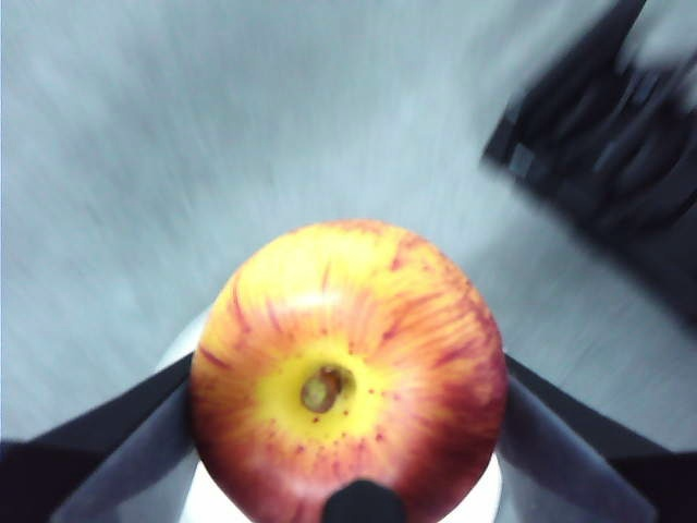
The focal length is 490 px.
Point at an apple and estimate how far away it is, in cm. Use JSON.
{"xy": [350, 364], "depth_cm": 10.7}
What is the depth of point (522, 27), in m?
0.344
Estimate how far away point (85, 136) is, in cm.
34.3
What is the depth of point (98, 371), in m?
0.312
